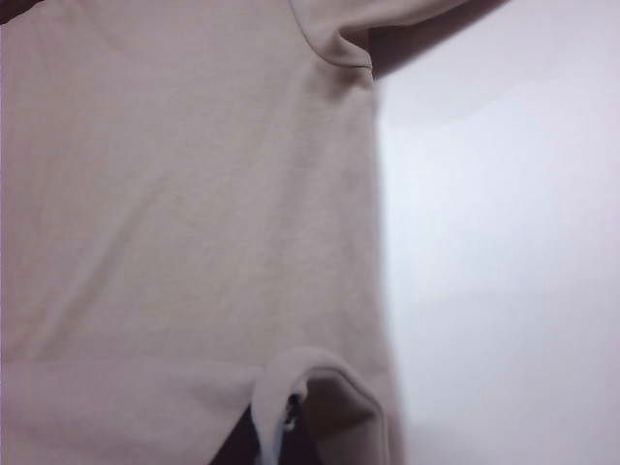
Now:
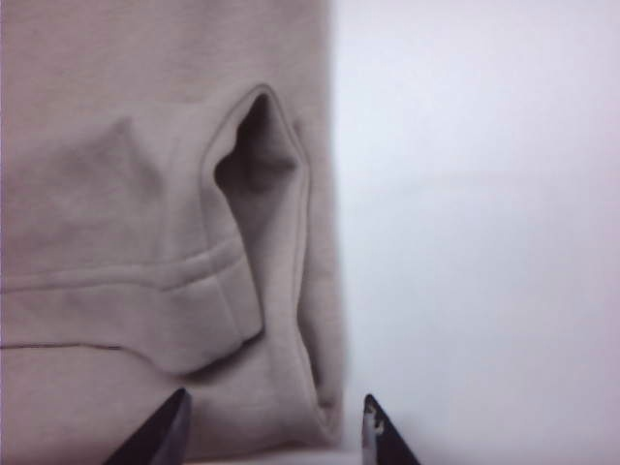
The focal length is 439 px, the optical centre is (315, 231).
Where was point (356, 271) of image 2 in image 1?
[408, 365]
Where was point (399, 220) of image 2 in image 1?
[439, 324]
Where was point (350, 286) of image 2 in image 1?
[404, 377]
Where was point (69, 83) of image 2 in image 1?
[200, 231]
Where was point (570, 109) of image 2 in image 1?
[559, 239]
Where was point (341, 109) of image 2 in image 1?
[390, 243]
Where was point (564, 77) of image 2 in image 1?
[552, 216]
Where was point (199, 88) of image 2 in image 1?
[289, 232]
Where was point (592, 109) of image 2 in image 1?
[576, 238]
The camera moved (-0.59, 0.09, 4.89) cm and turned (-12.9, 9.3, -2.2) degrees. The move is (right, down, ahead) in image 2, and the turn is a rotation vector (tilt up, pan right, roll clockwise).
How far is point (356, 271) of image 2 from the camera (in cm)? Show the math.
Match in image 1: (408, 365)
Lens distortion: small
Without the rotation = (408, 365) rotated by (12.9, -9.3, 2.2) degrees = (330, 262)
Shift in x = 330 - 356 = -26 px
Pixels from centre = 330 - 315 = 15 px
Depth = (focal length * move right - pixels from centre * move ahead) / shift = (439 * (-0.59) - 15 * 4.89) / (-26) = (-259.01 - 73.35) / (-26) = -332.36 / (-26) = 12.8 cm
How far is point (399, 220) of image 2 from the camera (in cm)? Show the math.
Match in image 1: (439, 324)
Lens distortion: small
Without the rotation = (439, 324) rotated by (12.9, -9.3, 2.2) degrees = (361, 225)
Shift in x = 361 - 399 = -38 px
Pixels from centre = 361 - 315 = 46 px
Depth = (focal length * move right - pixels from centre * move ahead) / shift = (439 * (-0.59) - 46 * 4.89) / (-38) = (-259.01 - 224.94) / (-38) = -483.95 / (-38) = 12.7 cm
